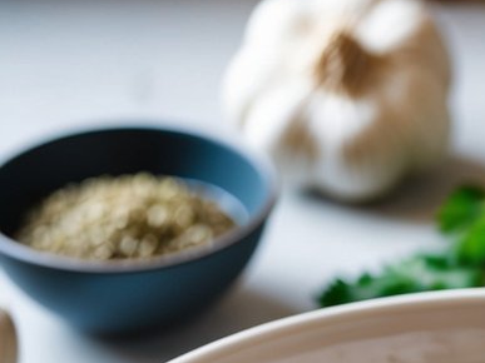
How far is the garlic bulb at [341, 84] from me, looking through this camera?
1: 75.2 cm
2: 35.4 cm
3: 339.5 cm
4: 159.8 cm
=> 1: 75.2 cm
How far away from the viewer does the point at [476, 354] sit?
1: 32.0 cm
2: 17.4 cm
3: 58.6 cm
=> 3: 58.6 cm
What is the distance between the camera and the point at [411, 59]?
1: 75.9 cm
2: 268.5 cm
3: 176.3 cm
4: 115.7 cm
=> 1: 75.9 cm
